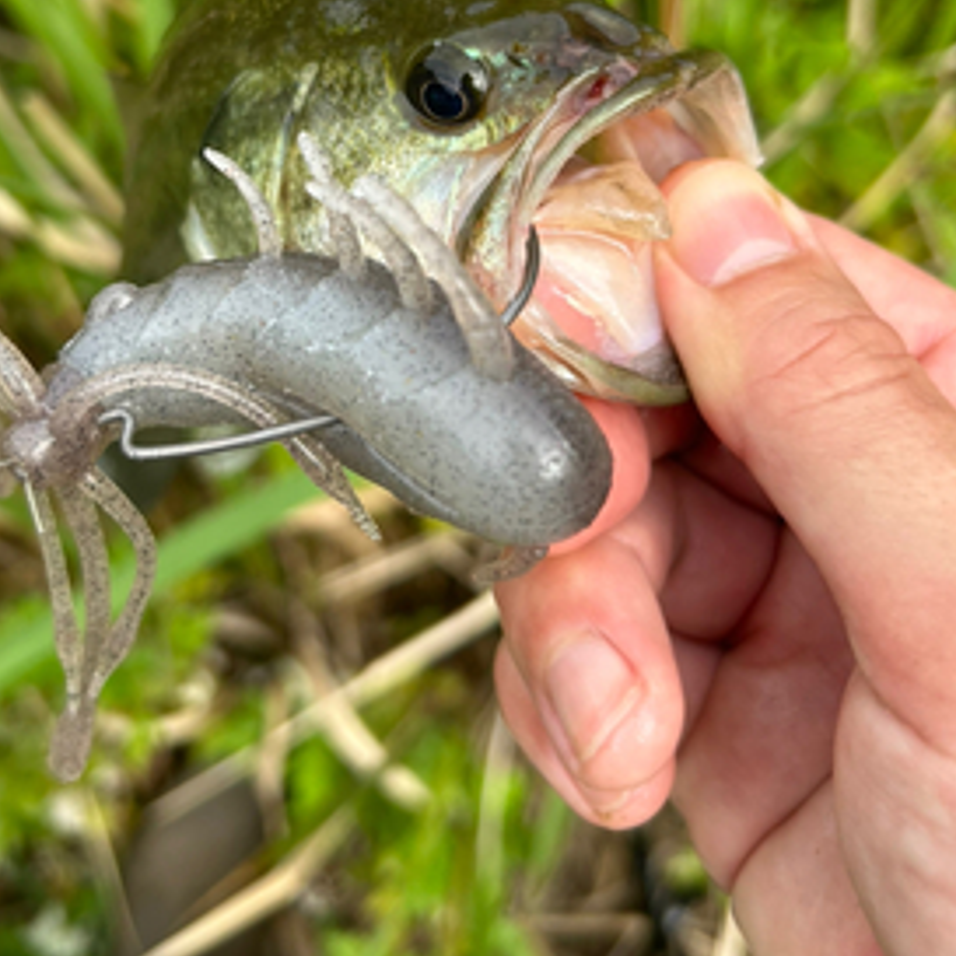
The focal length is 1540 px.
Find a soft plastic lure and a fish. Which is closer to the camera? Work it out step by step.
Soft plastic lure: at (285, 376), depth ≈ 16.7 cm
Fish: at (439, 134), depth ≈ 20.7 cm
Depths: 16.7 < 20.7
Closer to the camera: soft plastic lure
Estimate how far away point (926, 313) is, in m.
0.283
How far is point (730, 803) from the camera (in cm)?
28.4
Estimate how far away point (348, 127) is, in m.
0.213
